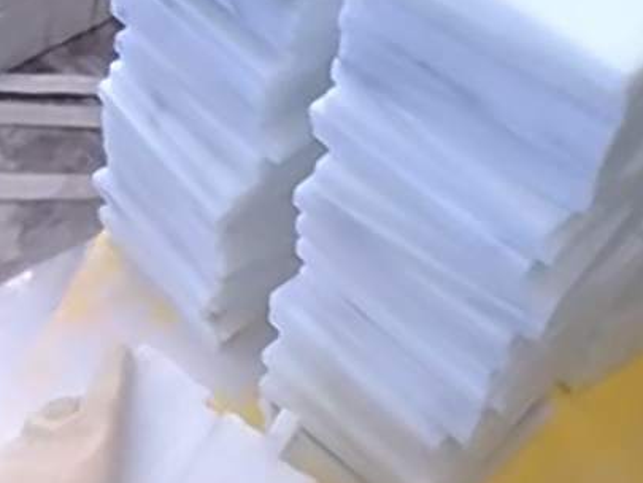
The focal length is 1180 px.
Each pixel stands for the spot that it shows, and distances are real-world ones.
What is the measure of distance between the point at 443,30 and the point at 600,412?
0.344 m

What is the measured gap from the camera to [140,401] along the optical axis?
506 mm

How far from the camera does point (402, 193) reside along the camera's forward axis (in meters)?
0.423

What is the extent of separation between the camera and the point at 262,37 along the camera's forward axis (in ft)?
1.541

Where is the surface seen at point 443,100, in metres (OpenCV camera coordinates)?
(0.040, -0.046, 0.389)

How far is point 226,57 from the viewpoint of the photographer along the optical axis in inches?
19.41

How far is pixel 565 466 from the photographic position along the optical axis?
63.3 centimetres

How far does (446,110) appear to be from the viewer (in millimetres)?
389

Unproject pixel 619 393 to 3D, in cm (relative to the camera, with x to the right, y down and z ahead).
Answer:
(16.2, 8.1, 66.7)

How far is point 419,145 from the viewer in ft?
1.336

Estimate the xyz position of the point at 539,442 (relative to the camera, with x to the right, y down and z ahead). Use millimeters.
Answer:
(113, 104, 639)

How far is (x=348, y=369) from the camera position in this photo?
1.706 feet

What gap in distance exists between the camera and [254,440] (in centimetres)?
50.7
